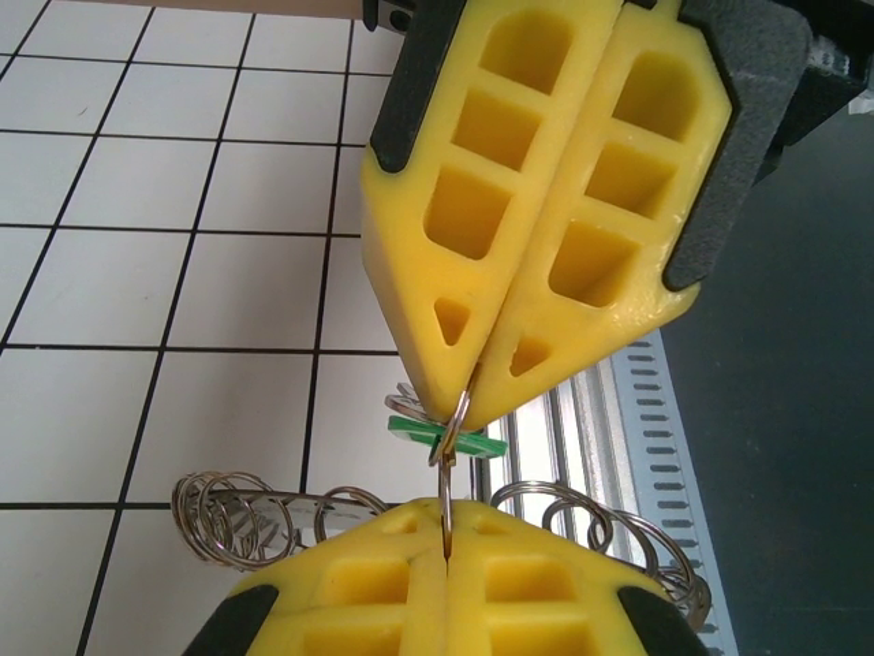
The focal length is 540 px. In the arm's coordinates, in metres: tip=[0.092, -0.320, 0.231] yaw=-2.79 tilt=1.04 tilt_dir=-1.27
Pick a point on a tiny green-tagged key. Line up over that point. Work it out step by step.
Tiny green-tagged key: pixel (474, 444)
Going straight down, the gripper lands at: (405, 627)
Gap right in the picture ≈ 0.007 m
Gap up in the picture ≈ 0.016 m
Picture right, in the arm's axes = (cos(yaw), sin(yaw)) = (cos(-2.79), sin(-2.79)) = (-0.939, -0.344)
Picture up, in the arm's axes = (-sin(yaw), cos(yaw)) = (0.344, -0.939)
Move = gap right × picture right + gap up × picture up = 0.007 × (-0.939, -0.344) + 0.016 × (0.344, -0.939) = (-0.001, -0.017) m
Goal = tip + move = (0.092, -0.320) + (-0.001, -0.017) = (0.091, -0.337) m
Distance to move = √((-0.001)² + (-0.017)²) = 0.017 m
Lined up already (within 0.02 m)? 0.017 < 0.02, so yes
